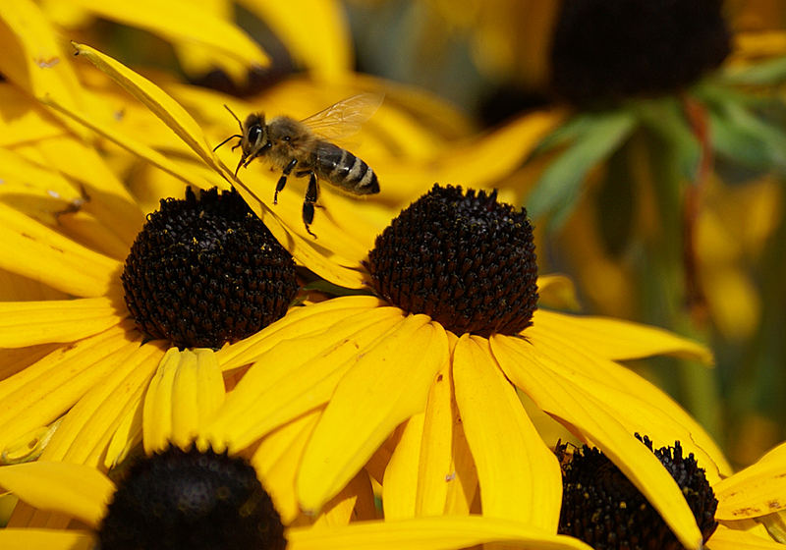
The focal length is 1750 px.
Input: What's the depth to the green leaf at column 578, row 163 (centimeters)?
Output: ~19.0 centimetres.
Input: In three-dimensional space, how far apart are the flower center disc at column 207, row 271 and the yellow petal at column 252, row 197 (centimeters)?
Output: ~0.7 centimetres.
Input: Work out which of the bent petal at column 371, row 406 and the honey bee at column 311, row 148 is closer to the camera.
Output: The bent petal.
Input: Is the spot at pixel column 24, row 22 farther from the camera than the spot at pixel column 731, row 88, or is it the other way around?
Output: The spot at pixel column 731, row 88.
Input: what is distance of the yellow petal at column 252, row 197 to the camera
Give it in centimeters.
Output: ~14.1 centimetres.
